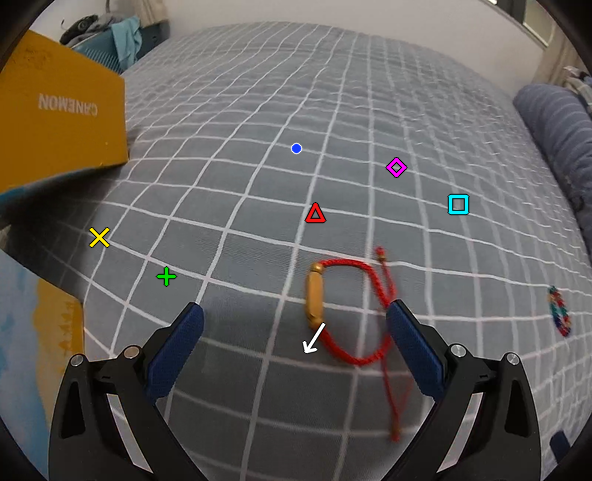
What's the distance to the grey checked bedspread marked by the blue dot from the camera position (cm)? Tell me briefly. Somewhere near 20.7 cm.
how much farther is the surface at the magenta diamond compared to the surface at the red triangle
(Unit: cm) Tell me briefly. 3.8 cm behind.
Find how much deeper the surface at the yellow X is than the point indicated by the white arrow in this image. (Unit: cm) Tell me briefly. Approximately 2.8 cm.
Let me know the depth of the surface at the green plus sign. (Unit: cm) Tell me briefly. Somewhere near 13.0 cm.
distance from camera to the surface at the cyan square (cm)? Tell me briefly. Around 18.1 cm.
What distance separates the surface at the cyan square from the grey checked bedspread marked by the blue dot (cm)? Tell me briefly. About 17.2 cm apart.
